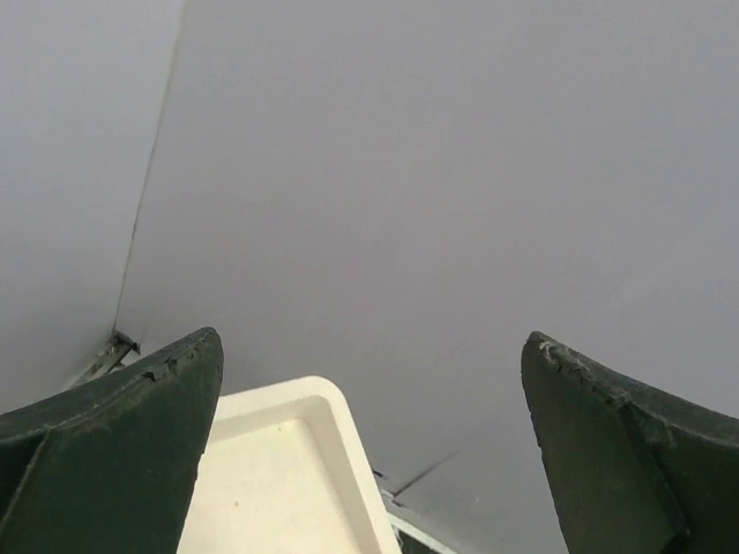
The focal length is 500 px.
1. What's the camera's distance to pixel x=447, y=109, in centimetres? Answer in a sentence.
Pixel x=447, y=109 lies at roughly 34.0 centimetres from the camera.
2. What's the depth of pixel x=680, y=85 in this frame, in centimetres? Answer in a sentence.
From the lens, pixel x=680, y=85 is about 29.2 centimetres away.
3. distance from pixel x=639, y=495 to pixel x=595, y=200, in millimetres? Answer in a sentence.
In the real scene, pixel x=639, y=495 and pixel x=595, y=200 are separated by 295 millimetres, point to point.
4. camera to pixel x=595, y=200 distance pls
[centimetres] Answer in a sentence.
The camera sees pixel x=595, y=200 at a depth of 34.5 centimetres.
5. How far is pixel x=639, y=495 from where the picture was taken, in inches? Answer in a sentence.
Pixel x=639, y=495 appears at a camera distance of 3.4 inches.
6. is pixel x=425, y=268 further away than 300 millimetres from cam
yes
